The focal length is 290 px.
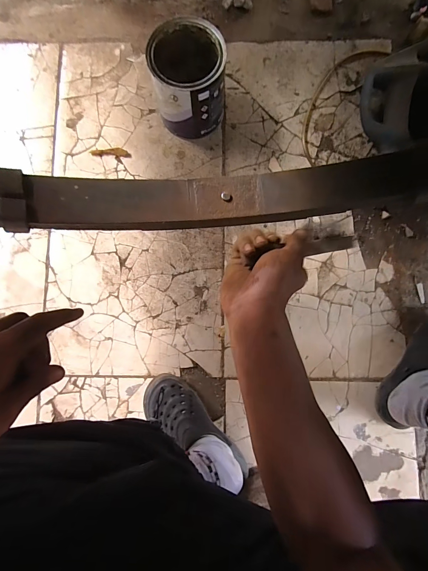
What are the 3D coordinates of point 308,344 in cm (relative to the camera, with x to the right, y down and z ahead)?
(20.7, 13.0, 62.7)

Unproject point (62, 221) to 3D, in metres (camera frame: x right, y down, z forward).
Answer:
(-0.191, -0.081, 0.362)

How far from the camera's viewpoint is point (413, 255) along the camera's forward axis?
0.65 m

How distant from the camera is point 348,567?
0.25 m

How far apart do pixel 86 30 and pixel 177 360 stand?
0.78 metres

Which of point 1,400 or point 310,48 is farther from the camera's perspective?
point 310,48

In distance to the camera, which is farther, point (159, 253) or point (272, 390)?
point (159, 253)

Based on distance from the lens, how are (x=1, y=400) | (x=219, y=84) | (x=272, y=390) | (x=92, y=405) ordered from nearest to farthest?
(x=1, y=400) < (x=272, y=390) < (x=219, y=84) < (x=92, y=405)

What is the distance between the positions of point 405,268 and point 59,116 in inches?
33.92

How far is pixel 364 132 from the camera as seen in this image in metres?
0.65

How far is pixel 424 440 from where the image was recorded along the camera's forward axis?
58.9cm

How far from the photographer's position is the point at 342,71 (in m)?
0.66

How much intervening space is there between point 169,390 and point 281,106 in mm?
679

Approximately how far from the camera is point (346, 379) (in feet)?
2.00

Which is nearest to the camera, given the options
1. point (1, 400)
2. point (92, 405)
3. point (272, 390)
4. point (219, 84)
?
point (1, 400)

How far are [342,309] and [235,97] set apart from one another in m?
0.54

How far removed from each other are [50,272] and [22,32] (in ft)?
1.83

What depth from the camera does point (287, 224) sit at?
2.133ft

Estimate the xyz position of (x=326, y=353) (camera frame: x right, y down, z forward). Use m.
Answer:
(0.243, 0.147, 0.619)

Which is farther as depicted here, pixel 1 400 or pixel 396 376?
pixel 396 376

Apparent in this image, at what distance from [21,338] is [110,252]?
0.46 m

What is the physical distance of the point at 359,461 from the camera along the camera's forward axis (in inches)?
23.11

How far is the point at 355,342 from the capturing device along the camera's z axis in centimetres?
62.4
